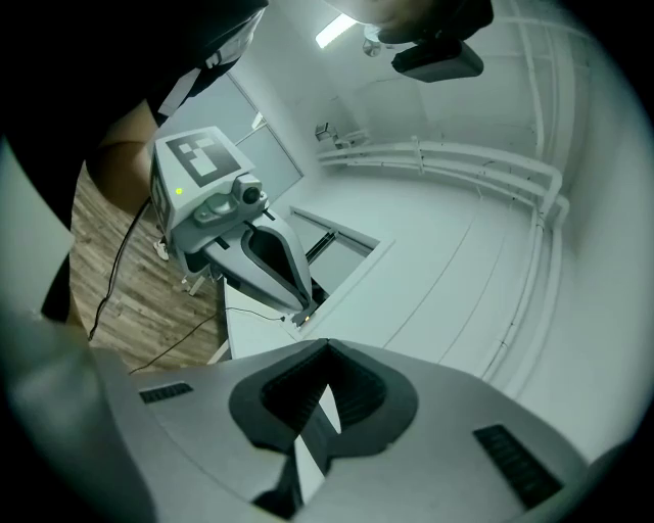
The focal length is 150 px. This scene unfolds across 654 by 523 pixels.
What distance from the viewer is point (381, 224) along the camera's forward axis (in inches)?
60.24

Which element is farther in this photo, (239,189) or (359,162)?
(359,162)

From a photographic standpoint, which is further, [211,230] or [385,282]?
[385,282]

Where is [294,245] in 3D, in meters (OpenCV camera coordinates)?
(-0.038, -0.018, 0.163)

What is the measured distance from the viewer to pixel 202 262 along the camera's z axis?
0.417 feet

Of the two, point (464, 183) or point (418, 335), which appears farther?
point (464, 183)

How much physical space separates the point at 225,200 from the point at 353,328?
1175 millimetres

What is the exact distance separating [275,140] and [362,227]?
2.518 metres

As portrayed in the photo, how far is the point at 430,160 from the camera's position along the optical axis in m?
1.461

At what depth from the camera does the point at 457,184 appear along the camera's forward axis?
108.2cm

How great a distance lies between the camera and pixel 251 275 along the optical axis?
122mm

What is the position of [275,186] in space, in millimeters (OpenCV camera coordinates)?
(-1054, -1468, 2701)

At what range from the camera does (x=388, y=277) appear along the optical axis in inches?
45.17

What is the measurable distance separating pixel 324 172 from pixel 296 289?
3.404 metres

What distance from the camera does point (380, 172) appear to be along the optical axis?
2.154 meters

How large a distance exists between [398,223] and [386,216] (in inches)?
8.11

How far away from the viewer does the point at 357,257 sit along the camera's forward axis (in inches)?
71.14

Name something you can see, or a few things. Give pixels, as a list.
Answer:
- white desk [251,335]
- cable [115,264]
